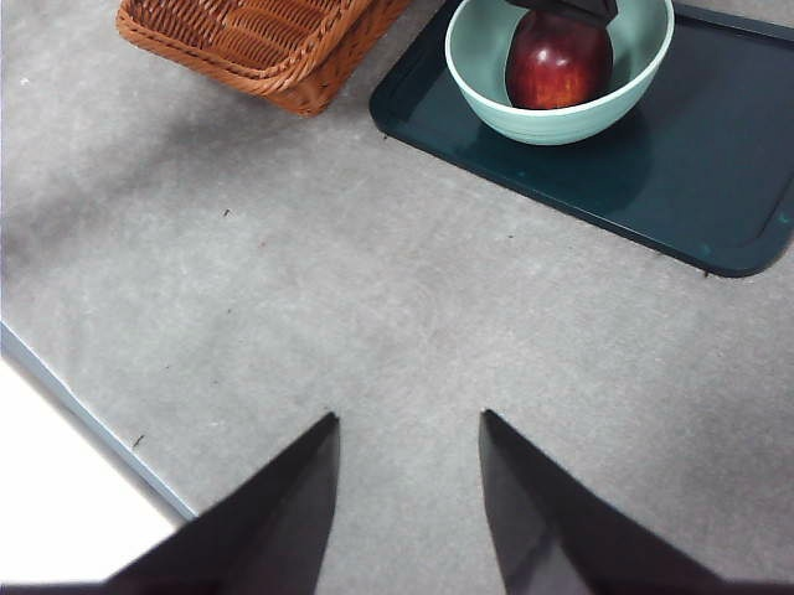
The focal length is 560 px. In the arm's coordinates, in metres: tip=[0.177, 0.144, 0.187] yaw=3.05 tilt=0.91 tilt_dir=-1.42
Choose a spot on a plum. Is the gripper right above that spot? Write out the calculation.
Plum: at (558, 62)
Going straight down, the gripper lands at: (511, 523)
Offset right in the image ≈ 0.052 m
Offset up in the image ≈ 0.222 m
Image right, in the arm's axes = (cos(yaw), sin(yaw)) = (cos(3.05), sin(3.05)) = (-0.996, 0.091)
Image up, in the arm's axes = (-sin(yaw), cos(yaw)) = (-0.091, -0.996)
Move = offset right * image right + offset up * image up = 0.052 * (-0.996, 0.091) + 0.222 * (-0.091, -0.996) = (-0.072, -0.216) m
Target = tip + move = (0.177, 0.144) + (-0.072, -0.216) = (0.105, -0.072) m
Distance to move = sqrt((-0.072)^2 + (-0.216)^2) = 0.228 m
Lined up (within 0.02 m)? 0.228 >= 0.02, so no
